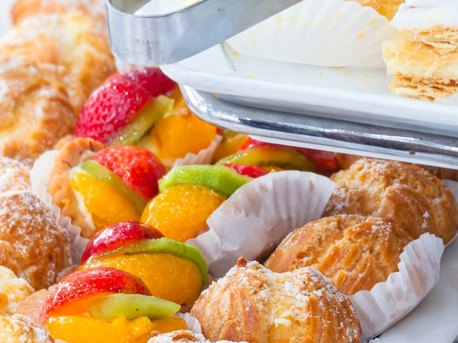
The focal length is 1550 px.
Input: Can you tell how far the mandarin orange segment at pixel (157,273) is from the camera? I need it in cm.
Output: Roughly 53.5 cm.
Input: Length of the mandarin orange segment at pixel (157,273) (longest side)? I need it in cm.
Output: Roughly 4.0 cm at its longest.
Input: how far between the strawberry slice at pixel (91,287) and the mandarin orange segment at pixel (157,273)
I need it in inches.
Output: That's roughly 1.1 in.
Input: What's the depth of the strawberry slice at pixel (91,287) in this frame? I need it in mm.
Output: 517 mm from the camera.
